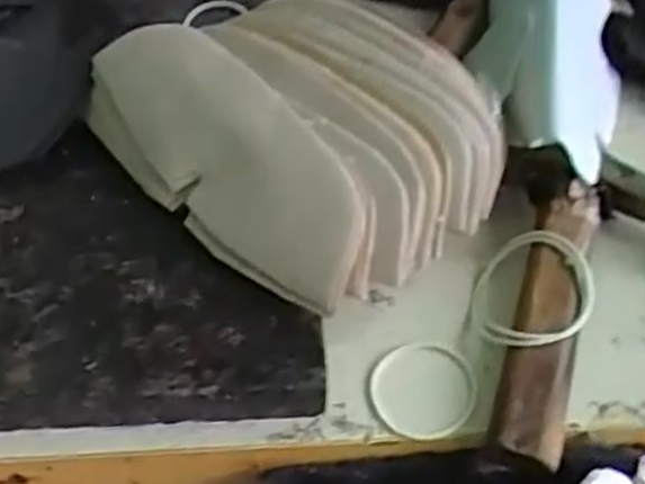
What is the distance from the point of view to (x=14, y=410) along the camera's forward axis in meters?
0.310

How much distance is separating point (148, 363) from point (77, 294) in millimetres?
46

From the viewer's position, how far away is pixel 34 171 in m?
0.378

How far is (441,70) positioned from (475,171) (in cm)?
6.4

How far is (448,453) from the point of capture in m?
0.329

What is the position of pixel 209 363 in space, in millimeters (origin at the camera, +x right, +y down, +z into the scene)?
(-43, 46, 318)

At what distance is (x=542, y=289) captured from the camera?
1.149ft

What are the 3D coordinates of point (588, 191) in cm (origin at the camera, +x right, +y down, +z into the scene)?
(11.9, -2.2, 38.4)

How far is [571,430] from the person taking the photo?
32.8 centimetres

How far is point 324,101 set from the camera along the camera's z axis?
36.6 centimetres

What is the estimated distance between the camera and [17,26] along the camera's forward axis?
0.423m

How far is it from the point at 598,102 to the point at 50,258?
0.280 m

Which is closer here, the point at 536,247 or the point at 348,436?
the point at 348,436

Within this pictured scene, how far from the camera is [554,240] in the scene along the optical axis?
0.364 m

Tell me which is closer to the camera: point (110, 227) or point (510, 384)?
point (510, 384)

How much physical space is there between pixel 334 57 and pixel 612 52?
0.585 ft

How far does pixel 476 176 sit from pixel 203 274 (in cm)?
12.3

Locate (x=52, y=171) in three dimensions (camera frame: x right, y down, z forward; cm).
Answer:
(-12.3, -3.2, 37.9)

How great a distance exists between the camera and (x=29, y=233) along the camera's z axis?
36.0 centimetres

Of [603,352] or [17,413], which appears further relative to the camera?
[603,352]

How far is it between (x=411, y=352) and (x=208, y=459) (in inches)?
3.66
